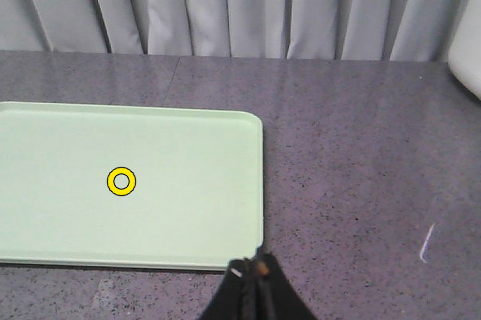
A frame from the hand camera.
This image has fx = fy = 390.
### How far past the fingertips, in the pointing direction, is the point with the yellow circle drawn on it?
Around 294 mm.

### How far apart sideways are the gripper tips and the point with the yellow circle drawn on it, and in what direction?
139 mm left.

